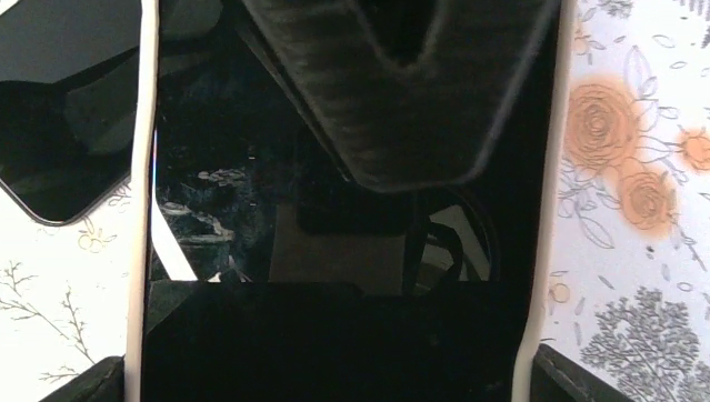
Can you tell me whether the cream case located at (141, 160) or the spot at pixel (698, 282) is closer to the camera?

The cream case located at (141, 160).

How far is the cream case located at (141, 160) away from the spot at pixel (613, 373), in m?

0.22 m.

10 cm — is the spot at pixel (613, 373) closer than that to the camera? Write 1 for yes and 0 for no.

0

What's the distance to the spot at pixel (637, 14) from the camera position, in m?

0.24 m.

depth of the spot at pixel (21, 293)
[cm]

16 cm.

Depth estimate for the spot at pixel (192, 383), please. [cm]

8 cm.

